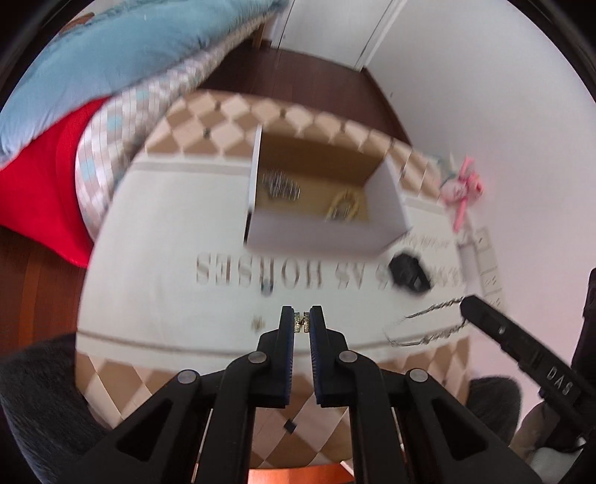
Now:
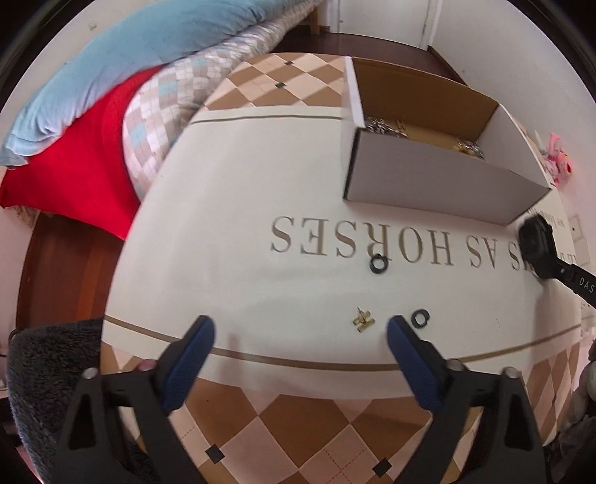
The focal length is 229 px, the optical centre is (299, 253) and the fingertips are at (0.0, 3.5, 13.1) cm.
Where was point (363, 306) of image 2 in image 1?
[257, 316]
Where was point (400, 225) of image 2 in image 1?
[284, 257]
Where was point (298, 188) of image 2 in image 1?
[213, 232]
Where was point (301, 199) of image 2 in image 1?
[216, 240]
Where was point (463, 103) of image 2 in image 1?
[351, 162]
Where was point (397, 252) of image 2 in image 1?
[280, 280]
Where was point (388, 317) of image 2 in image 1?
[275, 324]
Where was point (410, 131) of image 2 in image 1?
[303, 185]
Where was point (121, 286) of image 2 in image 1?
[90, 306]
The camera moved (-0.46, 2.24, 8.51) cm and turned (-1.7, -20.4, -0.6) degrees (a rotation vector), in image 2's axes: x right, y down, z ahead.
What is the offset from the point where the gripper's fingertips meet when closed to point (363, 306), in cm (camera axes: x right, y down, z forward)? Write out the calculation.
In image 1: (257, 316)
Lens distortion: too large to triangulate
Depth ≈ 14.5 cm
Right of the camera ≈ 4.2 cm
Down from the camera ≈ 3.5 cm
Offset = (right, down, depth) − fingertips = (4.2, 3.5, 14.5) − (0.0, 3.5, 13.1) = (4.2, 0.0, 1.4) cm
Between the fingers? maybe
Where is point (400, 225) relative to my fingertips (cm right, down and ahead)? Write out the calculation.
In image 1: (284, 257)
Lens distortion: too large to triangulate
Depth ≈ 16.5 cm
Right of the camera ≈ 7.9 cm
Down from the camera ≈ -2.1 cm
Offset = (right, down, depth) − fingertips = (7.9, -2.1, 16.5) − (0.0, 3.5, 13.1) = (7.9, -5.6, 3.4) cm
Between the fingers? no
